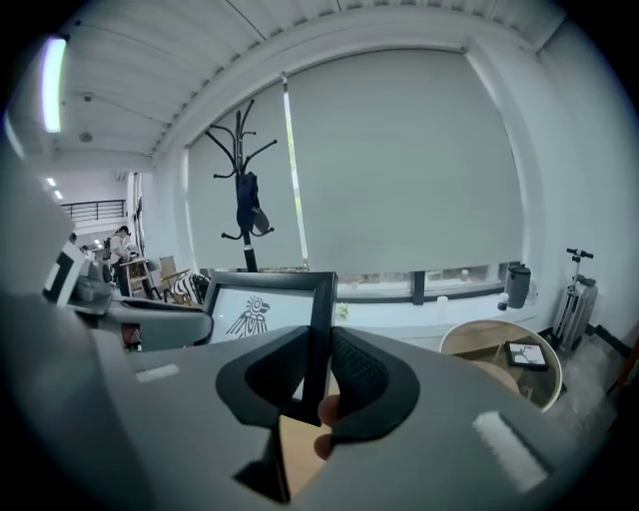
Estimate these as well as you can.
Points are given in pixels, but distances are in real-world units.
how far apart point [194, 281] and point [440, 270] 198.5 centimeters
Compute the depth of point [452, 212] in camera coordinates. 75.3 centimeters
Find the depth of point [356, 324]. 90.3 centimeters
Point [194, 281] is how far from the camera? 104.9 centimeters
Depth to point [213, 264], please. 159.7 centimeters
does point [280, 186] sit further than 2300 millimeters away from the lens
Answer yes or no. no
